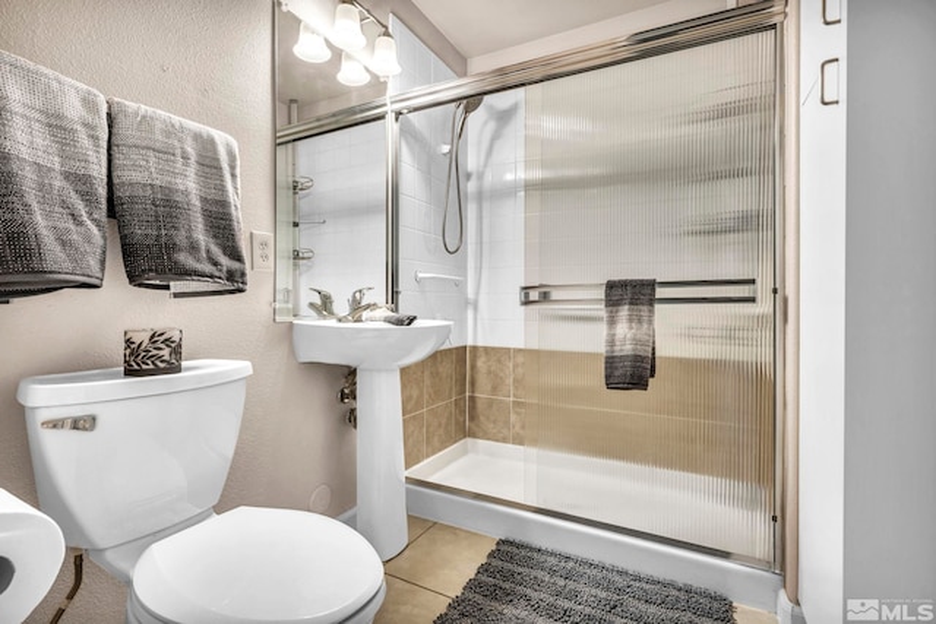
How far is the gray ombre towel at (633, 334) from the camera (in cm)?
153.1
